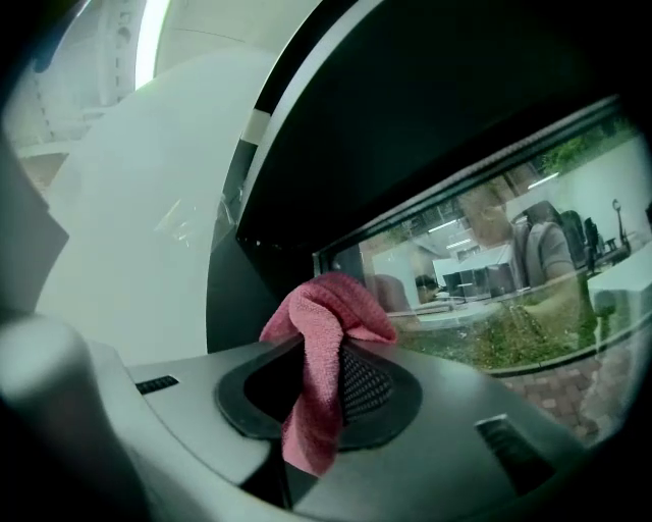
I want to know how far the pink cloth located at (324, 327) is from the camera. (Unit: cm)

The pink cloth located at (324, 327) sits about 9.3 centimeters away.

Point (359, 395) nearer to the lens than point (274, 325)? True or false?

True

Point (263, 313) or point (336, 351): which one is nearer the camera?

That's point (336, 351).

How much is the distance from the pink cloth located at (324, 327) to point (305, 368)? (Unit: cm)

Approximately 3.1 centimeters.

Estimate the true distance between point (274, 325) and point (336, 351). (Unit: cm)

About 4.8 centimeters.

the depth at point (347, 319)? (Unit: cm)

Around 9.7 centimeters.

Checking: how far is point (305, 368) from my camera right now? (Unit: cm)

Point (305, 368) sits about 8.8 centimeters away.

